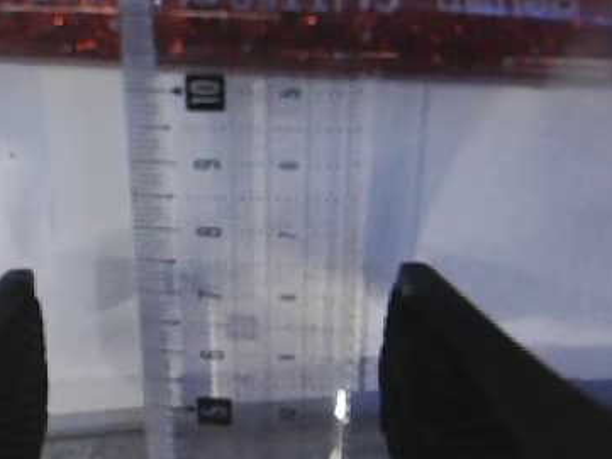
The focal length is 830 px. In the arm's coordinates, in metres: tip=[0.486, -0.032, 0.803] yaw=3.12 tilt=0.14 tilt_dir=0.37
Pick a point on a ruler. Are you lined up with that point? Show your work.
Ruler: pixel (239, 166)
Spot straight below the gripper: (210, 283)
Gap right in the image: about 0.004 m
Gap up in the image: about 0.017 m
Image right, in the arm's axes = (cos(yaw), sin(yaw)) = (cos(3.12), sin(3.12)) = (-1.000, 0.022)
Image up, in the arm's axes = (-sin(yaw), cos(yaw)) = (-0.022, -1.000)
Move = gap right * image right + gap up * image up = 0.004 * (-1.000, 0.022) + 0.017 * (-0.022, -1.000) = (-0.004, -0.017) m
New position = tip + move = (0.486, -0.032) + (-0.004, -0.017) = (0.482, -0.049) m
Distance to move = sqrt((-0.004)^2 + (-0.017)^2) = 0.017 m
Lined up (within 0.02 m)? 0.017 < 0.02, so yes
